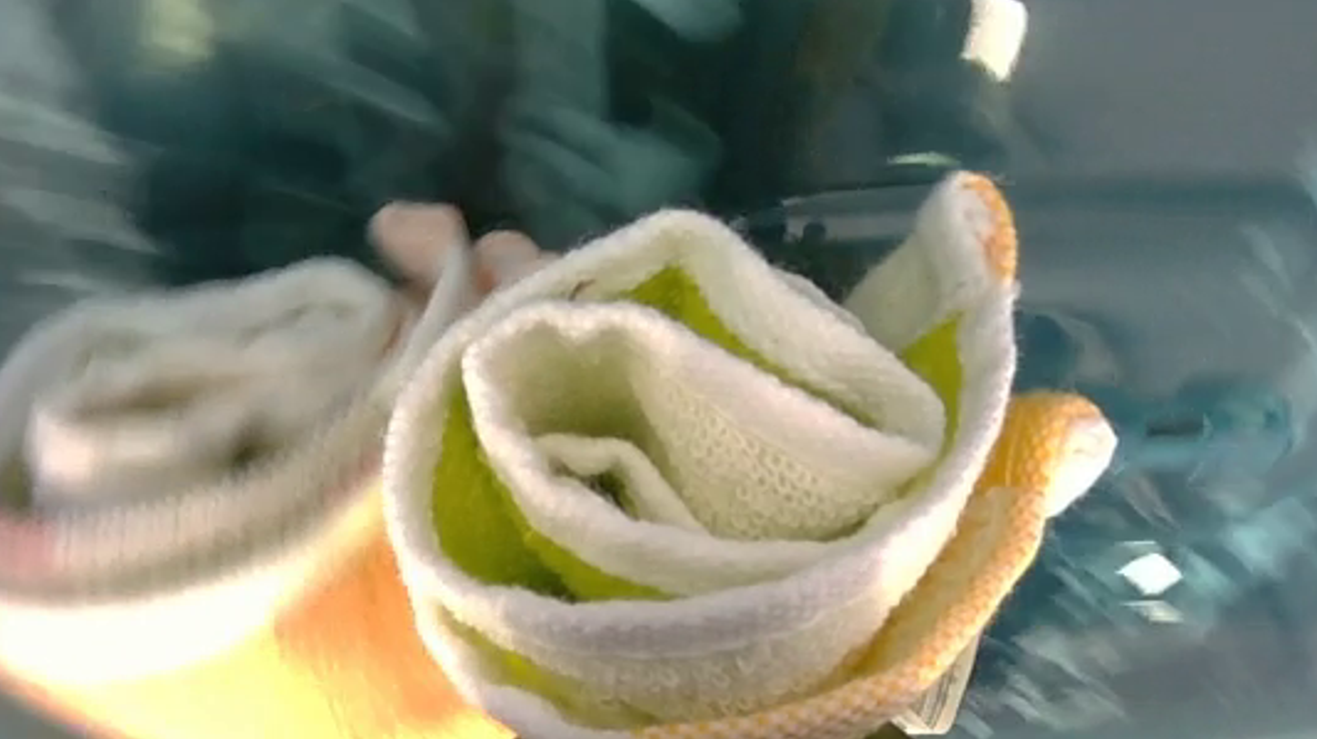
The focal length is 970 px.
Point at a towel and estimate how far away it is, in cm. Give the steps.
Location: (710, 507)
Edges: (508, 287), (968, 641)
Size in the image = √((968 - 508)² + (641 - 287)²) = 580 px
True size ≈ 5.2 cm
Depth = focal length · true size / size in the image = 970 · 5.2 / 580 = 8.7 cm
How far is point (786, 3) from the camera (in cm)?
12.7
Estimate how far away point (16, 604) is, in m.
0.11
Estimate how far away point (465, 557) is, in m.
0.08
